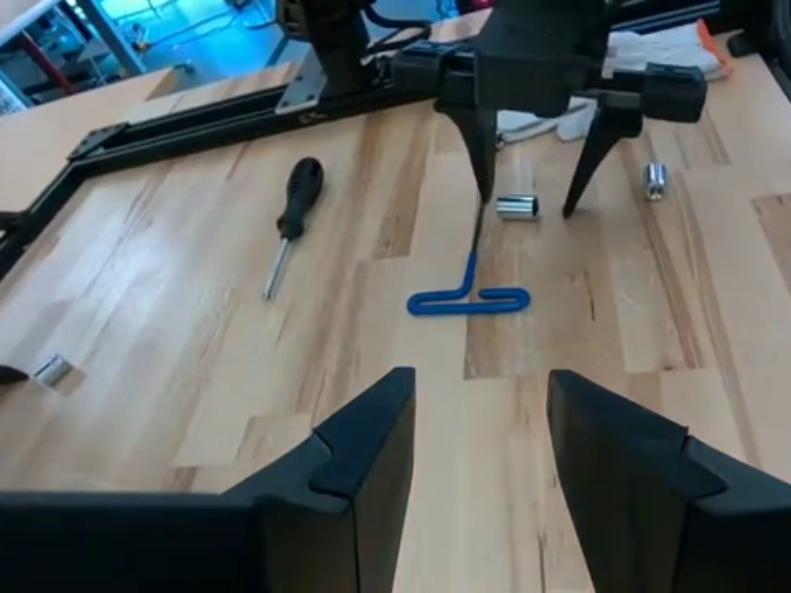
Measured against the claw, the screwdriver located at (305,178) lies left.
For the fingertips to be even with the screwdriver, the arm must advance 14.6 in.
